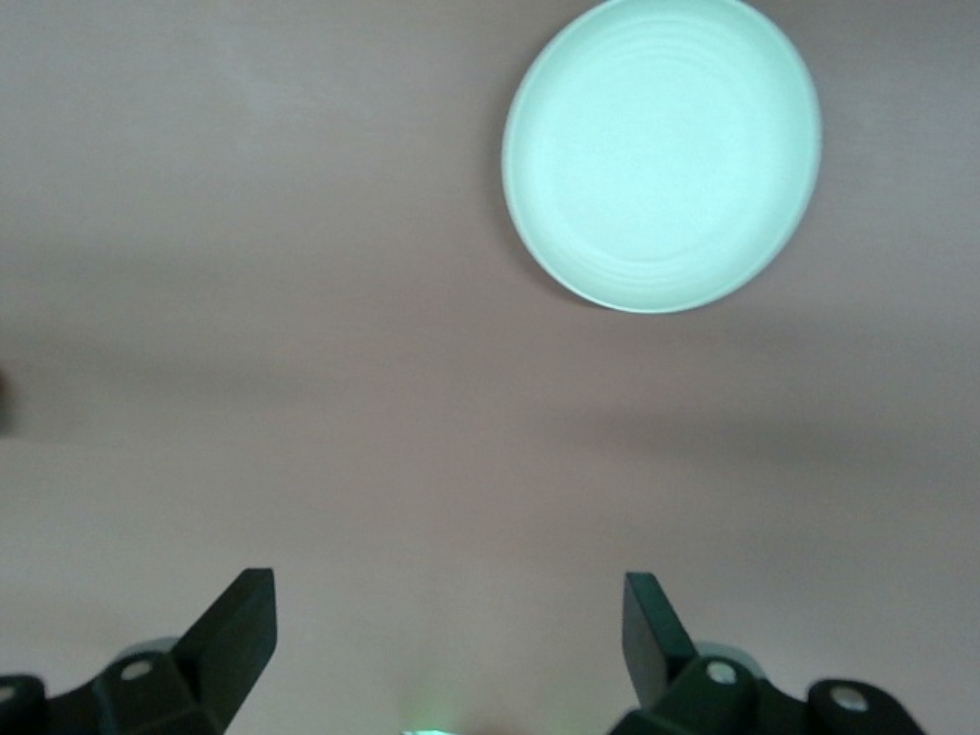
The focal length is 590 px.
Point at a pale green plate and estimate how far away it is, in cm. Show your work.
Location: (662, 152)
Endpoints: (501, 156), (819, 156)
Size in the image = 819 - 501 = 318 px
Physical size: about 23.2 cm
Distance = focal length * physical size / size in the image = 590 * 23.2 / 318 = 43.0 cm
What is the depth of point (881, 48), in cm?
42.3
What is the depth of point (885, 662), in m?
0.576
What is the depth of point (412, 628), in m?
0.604
